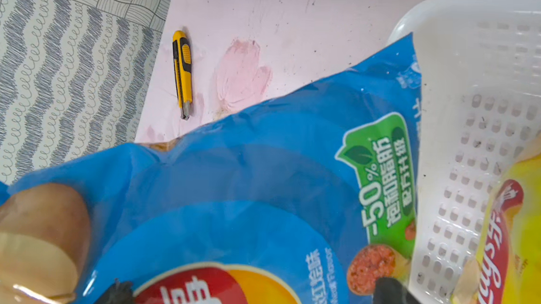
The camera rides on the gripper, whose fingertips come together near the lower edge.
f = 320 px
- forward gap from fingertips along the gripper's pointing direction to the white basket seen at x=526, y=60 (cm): 16.2
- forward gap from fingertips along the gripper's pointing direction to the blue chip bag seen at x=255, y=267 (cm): 1.8
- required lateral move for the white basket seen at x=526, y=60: right
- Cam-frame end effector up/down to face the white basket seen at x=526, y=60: up
